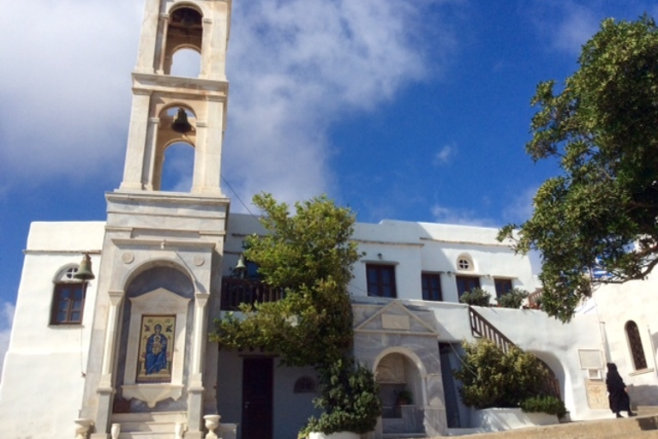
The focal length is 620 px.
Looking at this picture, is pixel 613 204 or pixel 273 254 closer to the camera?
pixel 613 204

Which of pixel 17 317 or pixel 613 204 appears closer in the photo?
pixel 613 204

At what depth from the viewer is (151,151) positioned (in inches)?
693

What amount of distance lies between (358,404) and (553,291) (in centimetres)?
547

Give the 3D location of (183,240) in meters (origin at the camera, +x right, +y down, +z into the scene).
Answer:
(-3.82, 0.55, 16.34)

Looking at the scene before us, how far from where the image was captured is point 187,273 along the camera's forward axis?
1590cm

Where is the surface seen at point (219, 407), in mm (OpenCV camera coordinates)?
(-2951, 5080, 16797)

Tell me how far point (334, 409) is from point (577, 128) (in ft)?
27.7

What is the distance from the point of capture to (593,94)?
401 inches

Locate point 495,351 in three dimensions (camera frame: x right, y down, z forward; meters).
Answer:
(4.55, 3.61, 16.97)

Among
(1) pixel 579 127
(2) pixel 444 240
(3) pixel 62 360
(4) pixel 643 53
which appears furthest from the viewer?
(2) pixel 444 240

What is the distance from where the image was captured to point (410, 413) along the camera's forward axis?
16406 mm

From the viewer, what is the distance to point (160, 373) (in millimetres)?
14930

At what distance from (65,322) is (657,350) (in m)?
17.4

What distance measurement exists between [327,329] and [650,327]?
10.0 meters

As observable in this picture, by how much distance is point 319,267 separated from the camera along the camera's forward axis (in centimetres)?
1608

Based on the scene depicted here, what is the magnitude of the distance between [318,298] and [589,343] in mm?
9203

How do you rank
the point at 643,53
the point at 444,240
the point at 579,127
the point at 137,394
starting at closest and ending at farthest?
the point at 643,53 < the point at 579,127 < the point at 137,394 < the point at 444,240

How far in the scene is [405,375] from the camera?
17328mm

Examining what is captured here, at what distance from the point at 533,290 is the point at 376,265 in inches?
242

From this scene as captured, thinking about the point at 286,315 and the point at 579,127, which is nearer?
the point at 579,127

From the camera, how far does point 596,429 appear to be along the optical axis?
11469 mm

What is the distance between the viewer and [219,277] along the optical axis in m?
16.5
